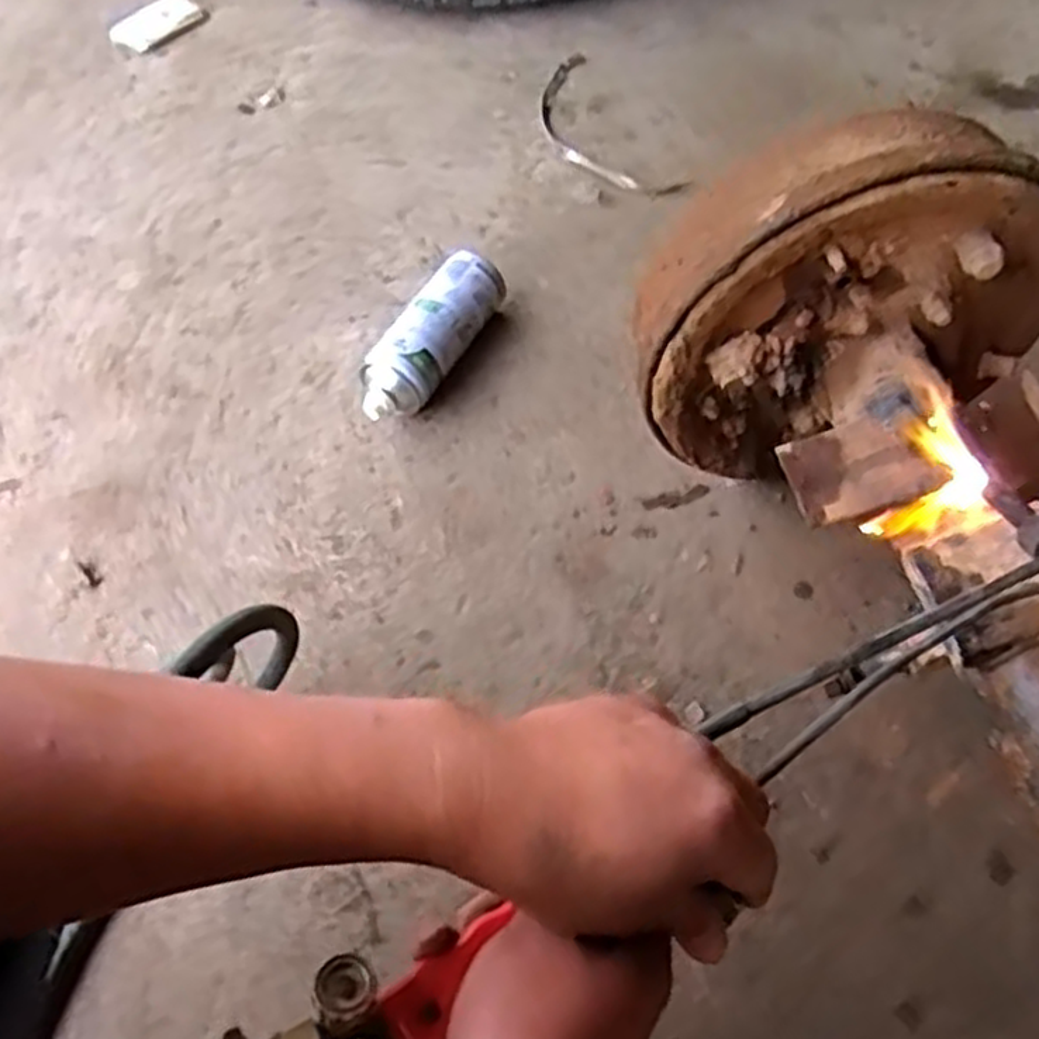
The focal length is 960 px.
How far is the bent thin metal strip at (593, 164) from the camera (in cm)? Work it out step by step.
Edges: (559, 63), (670, 196)
Real span ≈ 19.4 cm
Apparent span = sqrt((670 - 559)^2 + (196 - 63)^2) = 173 px
Depth = focal length * real span / apparent span = 960 * 19.4 / 173 = 107.7 cm
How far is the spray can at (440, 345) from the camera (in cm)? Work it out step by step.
Edges: (489, 260), (368, 417)
Real span ≈ 18.4 cm
Apparent span = sqrt((489 - 368)^2 + (417 - 260)^2) = 198 px
Depth = focal length * real span / apparent span = 960 * 18.4 / 198 = 89.2 cm
